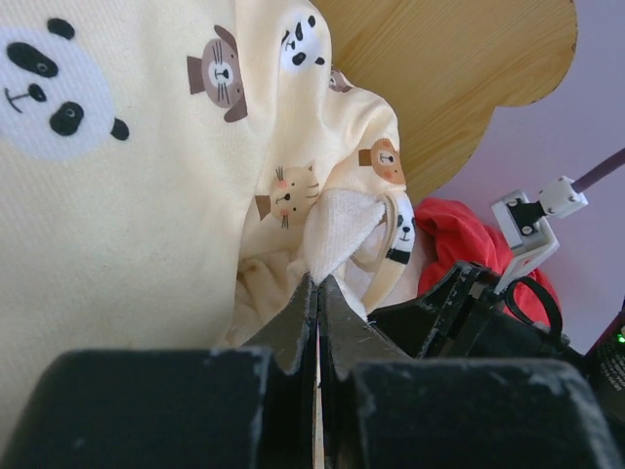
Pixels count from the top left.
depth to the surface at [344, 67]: 11 in.
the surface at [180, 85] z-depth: 5 in.
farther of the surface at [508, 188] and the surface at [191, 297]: The surface at [508, 188].
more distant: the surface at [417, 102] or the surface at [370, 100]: The surface at [417, 102].
